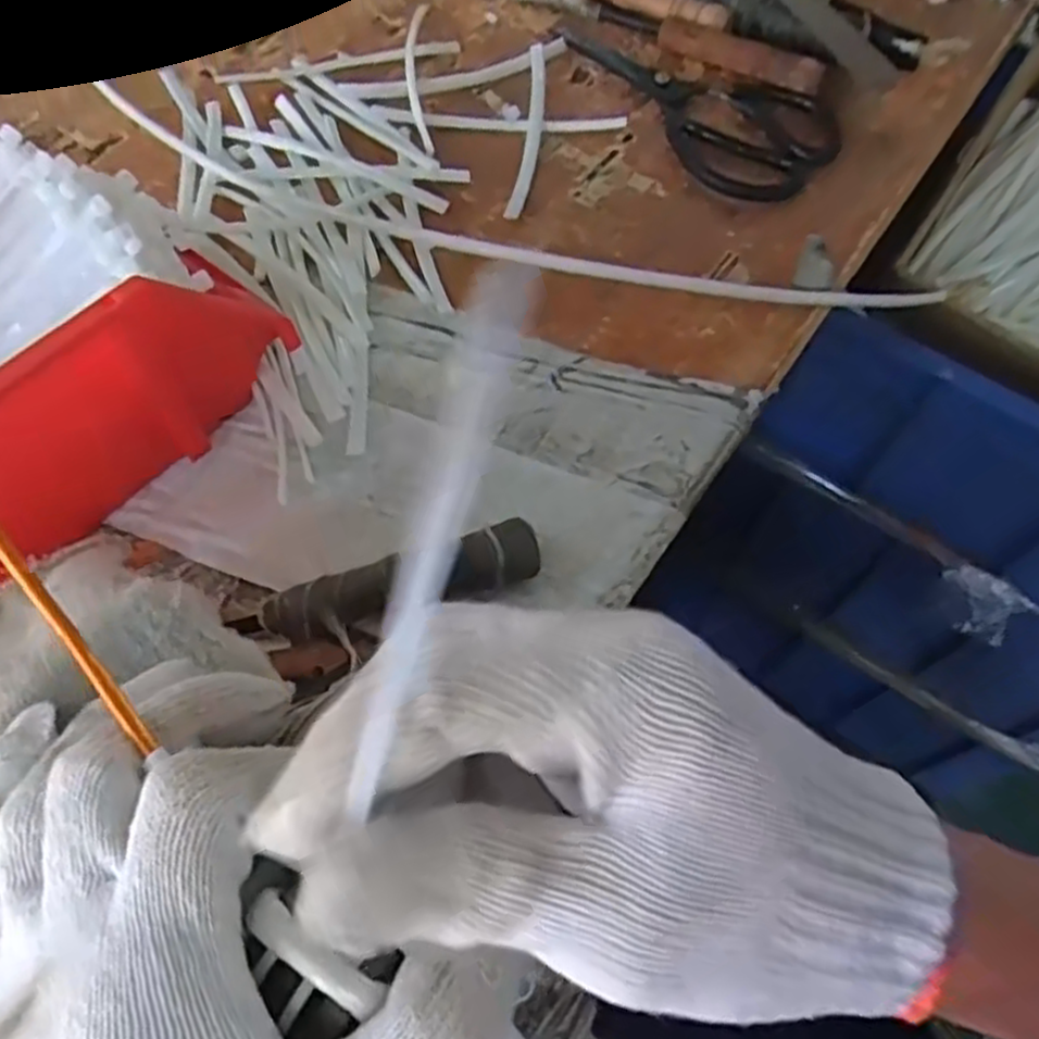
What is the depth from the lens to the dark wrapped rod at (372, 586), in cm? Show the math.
Edge pixels: (263, 628), (537, 543)
True span across the view ≈ 13.6 cm
Span in pixels = √((537 − 263)² + (628 − 543)²) = 287 px
Focal length ≈ 820 px
Distance = focal length × true span ÷ span in pixels = 820 × 13.6 ÷ 287 = 38.9 cm
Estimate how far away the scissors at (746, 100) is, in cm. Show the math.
Edge pixels: (567, 46), (838, 122)
True span across the view ≈ 20.1 cm
Span in pixels = √((838 − 567)² + (122 − 46)²) = 281 px
Distance = focal length × true span ÷ span in pixels = 820 × 20.1 ÷ 281 = 58.7 cm
